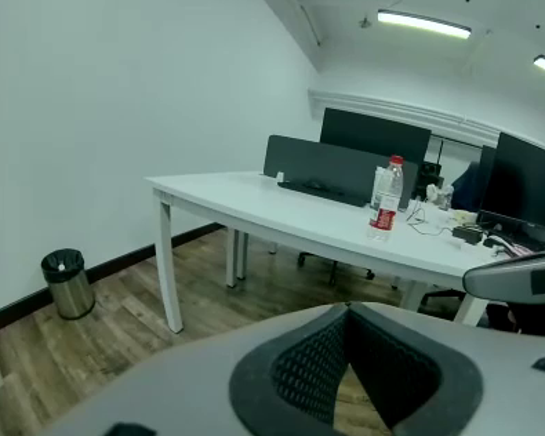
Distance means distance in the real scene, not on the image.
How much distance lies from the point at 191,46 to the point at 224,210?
1475 mm

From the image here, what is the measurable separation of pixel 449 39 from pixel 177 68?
12.145ft

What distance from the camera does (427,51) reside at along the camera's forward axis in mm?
2275

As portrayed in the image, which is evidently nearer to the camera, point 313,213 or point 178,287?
point 313,213

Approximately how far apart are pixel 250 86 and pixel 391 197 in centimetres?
212.2

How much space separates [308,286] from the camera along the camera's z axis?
1.52 meters

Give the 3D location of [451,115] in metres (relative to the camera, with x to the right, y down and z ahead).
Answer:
(2.719, -1.665, 2.234)

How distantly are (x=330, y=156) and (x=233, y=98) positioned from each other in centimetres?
140.2

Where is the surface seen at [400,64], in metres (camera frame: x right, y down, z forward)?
(2.019, -2.702, 2.566)

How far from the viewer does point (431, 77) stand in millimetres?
2362

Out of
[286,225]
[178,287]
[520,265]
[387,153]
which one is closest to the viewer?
[520,265]

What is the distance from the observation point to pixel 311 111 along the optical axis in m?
3.52

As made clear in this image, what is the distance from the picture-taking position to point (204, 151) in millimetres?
1819

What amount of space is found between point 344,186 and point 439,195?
86.8 centimetres

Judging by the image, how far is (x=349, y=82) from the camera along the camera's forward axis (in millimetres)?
3086

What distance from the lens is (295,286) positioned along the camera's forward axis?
151.3 centimetres

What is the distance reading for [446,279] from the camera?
0.39m

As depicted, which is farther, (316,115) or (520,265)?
(316,115)

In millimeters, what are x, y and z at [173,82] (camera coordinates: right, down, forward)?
(-756, -920, 1333)

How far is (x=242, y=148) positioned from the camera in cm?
223.4

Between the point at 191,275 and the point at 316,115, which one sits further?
the point at 316,115

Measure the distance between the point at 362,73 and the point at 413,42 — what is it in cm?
108.0

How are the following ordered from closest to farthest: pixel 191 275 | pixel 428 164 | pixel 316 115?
pixel 191 275 < pixel 428 164 < pixel 316 115
